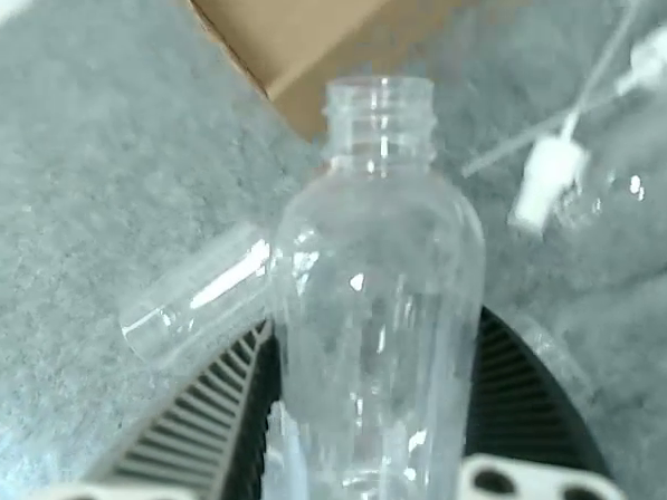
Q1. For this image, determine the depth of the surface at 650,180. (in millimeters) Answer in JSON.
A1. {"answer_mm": 222}

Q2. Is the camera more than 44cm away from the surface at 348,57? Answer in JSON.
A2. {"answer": false}

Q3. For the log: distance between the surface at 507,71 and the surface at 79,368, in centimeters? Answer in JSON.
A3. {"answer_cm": 29.2}

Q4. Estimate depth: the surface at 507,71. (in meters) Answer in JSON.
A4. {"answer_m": 0.247}

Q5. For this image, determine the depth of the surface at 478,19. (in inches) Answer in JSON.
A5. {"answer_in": 10.1}

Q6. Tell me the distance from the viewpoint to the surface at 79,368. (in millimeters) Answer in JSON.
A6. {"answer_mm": 306}

